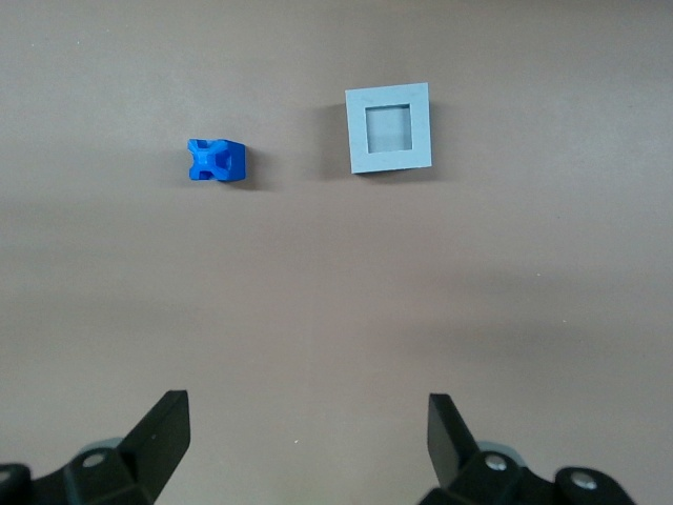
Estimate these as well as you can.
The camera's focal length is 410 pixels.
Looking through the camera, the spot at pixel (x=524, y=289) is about 55.5 centimetres away.
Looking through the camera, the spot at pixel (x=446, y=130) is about 52.2 centimetres away.
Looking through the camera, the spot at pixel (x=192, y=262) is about 55.5 centimetres away.
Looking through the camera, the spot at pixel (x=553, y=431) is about 58.7 centimetres away.
